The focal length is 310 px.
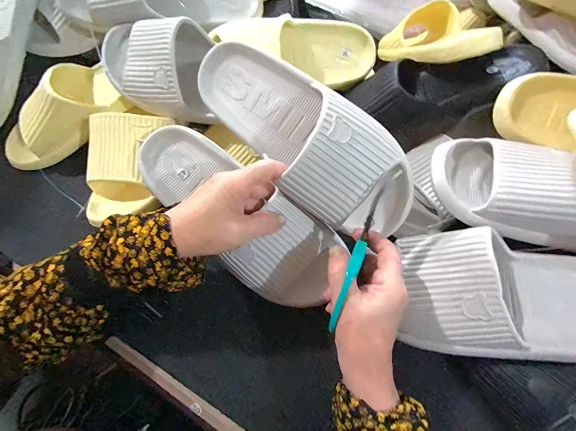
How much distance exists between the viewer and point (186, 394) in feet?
1.16

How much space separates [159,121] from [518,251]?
43.1cm

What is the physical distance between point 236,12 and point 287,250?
0.37 m

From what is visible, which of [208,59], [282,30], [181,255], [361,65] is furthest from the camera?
[361,65]

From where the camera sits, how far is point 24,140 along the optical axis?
40.6cm

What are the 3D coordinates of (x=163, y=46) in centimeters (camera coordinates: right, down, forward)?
(-14.0, -19.1, 34.6)

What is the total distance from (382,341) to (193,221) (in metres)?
0.18

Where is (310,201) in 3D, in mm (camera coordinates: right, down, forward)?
(21, -14, 290)

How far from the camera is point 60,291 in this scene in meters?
0.27

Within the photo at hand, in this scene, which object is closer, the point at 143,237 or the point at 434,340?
the point at 143,237

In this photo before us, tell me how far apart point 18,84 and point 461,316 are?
617 millimetres

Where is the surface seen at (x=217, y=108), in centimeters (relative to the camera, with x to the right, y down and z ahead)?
(-7.7, -11.8, 33.6)

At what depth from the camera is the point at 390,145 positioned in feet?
0.96

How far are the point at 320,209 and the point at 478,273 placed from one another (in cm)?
15.6

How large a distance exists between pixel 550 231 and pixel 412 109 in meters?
0.20

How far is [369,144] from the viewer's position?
0.28 m

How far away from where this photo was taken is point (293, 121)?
12.42 inches

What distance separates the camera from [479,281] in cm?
28.1

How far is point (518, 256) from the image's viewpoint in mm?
319

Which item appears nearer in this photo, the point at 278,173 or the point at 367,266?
the point at 278,173

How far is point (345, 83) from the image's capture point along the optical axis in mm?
453

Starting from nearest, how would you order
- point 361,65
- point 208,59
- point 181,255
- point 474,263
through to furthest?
1. point 181,255
2. point 474,263
3. point 208,59
4. point 361,65

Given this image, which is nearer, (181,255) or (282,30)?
(181,255)
